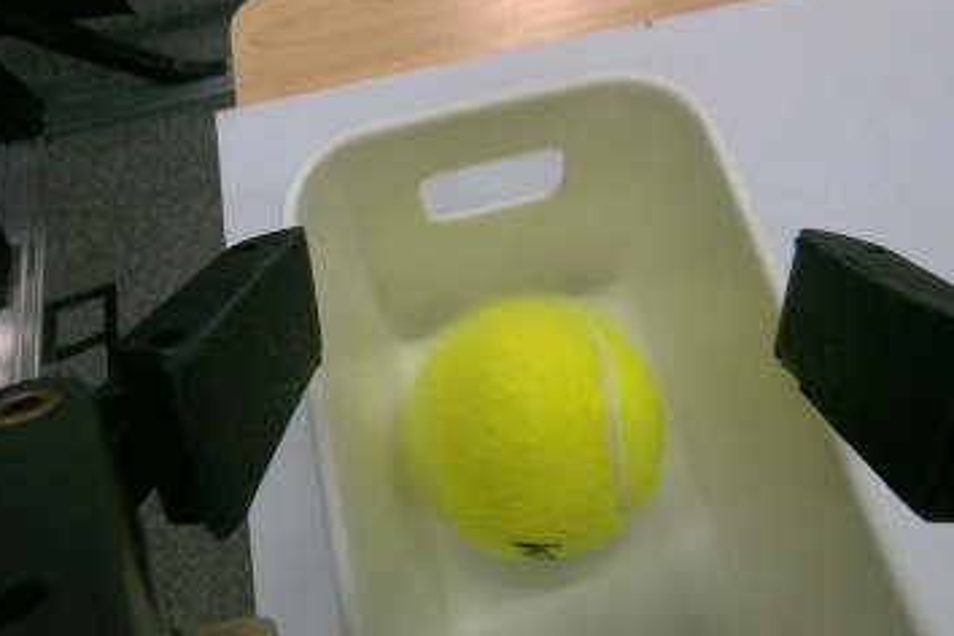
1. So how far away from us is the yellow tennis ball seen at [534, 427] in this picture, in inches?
5.6 inches or so.
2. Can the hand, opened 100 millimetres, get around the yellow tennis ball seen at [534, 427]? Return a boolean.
true
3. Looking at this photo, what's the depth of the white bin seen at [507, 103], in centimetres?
The white bin seen at [507, 103] sits about 14.5 centimetres away.
